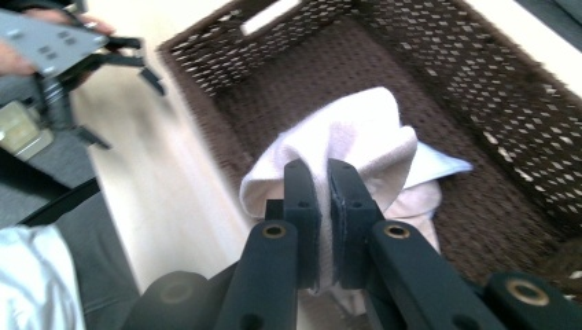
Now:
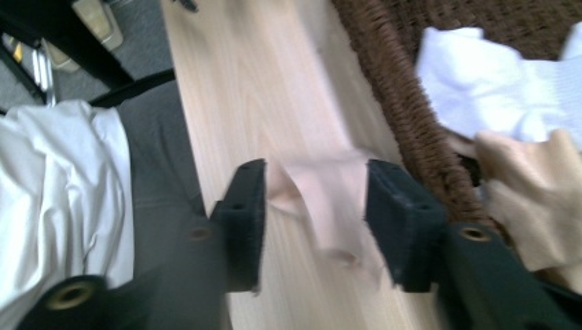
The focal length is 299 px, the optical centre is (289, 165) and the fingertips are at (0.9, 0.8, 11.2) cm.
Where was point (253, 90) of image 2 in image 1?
[169, 196]
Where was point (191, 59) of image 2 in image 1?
[115, 179]
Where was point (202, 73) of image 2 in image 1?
[126, 188]
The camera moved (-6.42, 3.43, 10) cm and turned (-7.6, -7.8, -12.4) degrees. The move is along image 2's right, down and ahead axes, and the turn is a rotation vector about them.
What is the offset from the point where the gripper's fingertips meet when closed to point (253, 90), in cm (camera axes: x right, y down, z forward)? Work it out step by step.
In image 1: (169, 196)
Lens distortion: small
Without the rotation = (169, 196) rotated by (7.6, 7.8, 12.4) degrees = (214, 135)
Disparity in y = 135 − 90 = 45 px
Pixels from centre = 135 − 165 = -30 px
Depth = (focal length × move down − pixels from centre × move ahead) / disparity = (299 × 3.43 − (-30) × 10) / 45 = (1025.57 − (-300)) / 45 = 1325.57 / 45 = 29.5 cm
Right of the camera = (x − centre x) × depth / focal length = (253 − 289) × 29.5 / 299 = -3.6 cm
Down from the camera = (y − centre y) × depth / focal length = (90 − 165) × 29.5 / 299 = -7.4 cm
Offset = (right, down, depth) − fingertips = (-3.6, -7.4, 29.5) − (0.9, 0.8, 11.2) = (-4.5, -8.2, 18.3) cm
Between the fingers? no
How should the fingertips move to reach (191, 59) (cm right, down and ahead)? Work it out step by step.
In image 1: (115, 179)
Lens distortion: small
Without the rotation = (115, 179) rotated by (7.6, 7.8, 12.4) degrees = (169, 108)
Disparity in y = 108 − 59 = 49 px
Pixels from centre = 108 − 165 = -57 px
Depth = (focal length × move down − pixels from centre × move ahead) / disparity = (299 × 3.43 − (-57) × 10) / 49 = (1025.57 − (-570)) / 49 = 1595.57 / 49 = 32.6 cm
Right of the camera = (x − centre x) × depth / focal length = (191 − 289) × 32.6 / 299 = -10.7 cm
Down from the camera = (y − centre y) × depth / focal length = (59 − 165) × 32.6 / 299 = -11.6 cm
Offset = (right, down, depth) − fingertips = (-10.7, -11.6, 32.6) − (0.9, 0.8, 11.2) = (-11.6, -12.4, 21.4) cm
Between the fingers? no
